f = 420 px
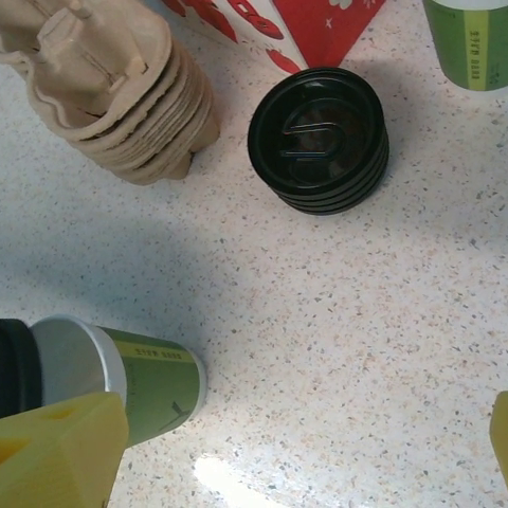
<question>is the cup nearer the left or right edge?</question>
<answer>left</answer>
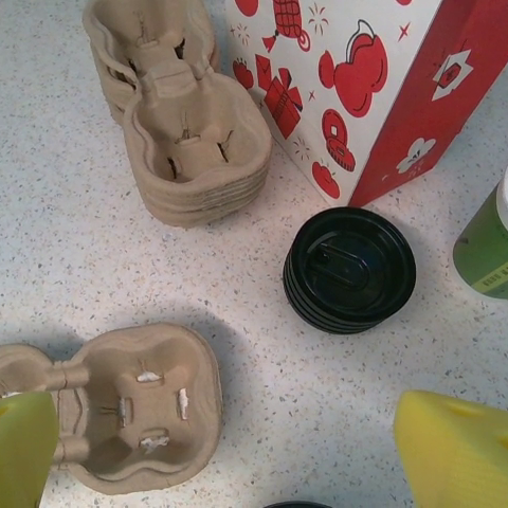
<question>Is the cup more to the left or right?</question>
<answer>right</answer>
